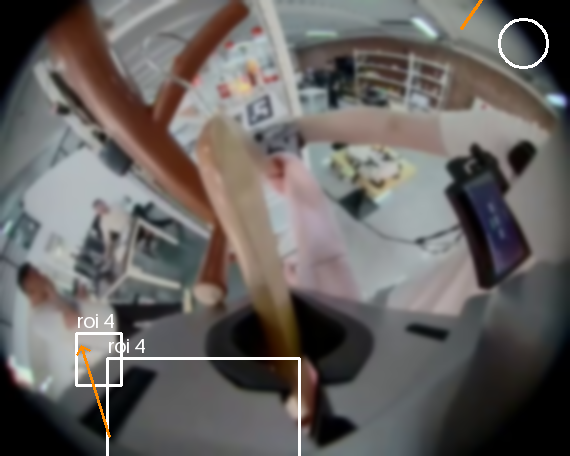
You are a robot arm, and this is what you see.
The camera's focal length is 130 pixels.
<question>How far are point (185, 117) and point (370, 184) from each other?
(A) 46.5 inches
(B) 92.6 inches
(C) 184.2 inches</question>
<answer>A</answer>
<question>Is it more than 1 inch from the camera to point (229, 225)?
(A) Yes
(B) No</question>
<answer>A</answer>
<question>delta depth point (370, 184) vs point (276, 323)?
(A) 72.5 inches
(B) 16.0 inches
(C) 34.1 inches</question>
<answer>C</answer>
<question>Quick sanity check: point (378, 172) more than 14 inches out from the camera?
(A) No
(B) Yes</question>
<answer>B</answer>
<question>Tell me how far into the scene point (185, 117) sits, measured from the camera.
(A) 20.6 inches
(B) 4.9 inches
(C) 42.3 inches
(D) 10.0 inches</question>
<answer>D</answer>
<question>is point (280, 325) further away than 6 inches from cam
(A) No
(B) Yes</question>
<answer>A</answer>
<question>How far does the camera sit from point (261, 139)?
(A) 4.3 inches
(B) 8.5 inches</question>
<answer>B</answer>
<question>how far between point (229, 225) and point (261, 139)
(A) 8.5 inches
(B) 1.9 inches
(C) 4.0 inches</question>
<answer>A</answer>
